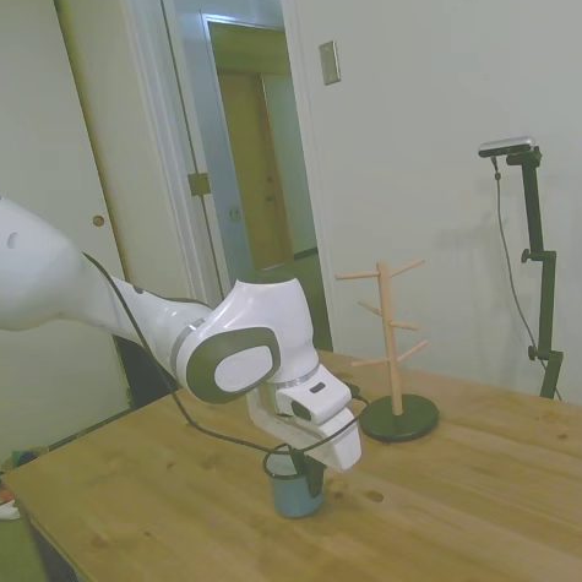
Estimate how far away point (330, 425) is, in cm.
58.6
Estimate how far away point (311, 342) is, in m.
0.616
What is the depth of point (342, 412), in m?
0.604
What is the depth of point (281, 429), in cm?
67.6
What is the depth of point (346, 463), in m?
0.596
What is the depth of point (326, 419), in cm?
58.1
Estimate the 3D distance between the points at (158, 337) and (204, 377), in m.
0.114
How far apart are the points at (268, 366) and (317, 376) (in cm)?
8.7
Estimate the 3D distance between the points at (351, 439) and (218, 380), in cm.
18.5
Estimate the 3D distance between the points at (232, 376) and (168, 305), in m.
0.146
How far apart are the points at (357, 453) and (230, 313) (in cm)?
23.9
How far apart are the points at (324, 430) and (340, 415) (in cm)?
2.8
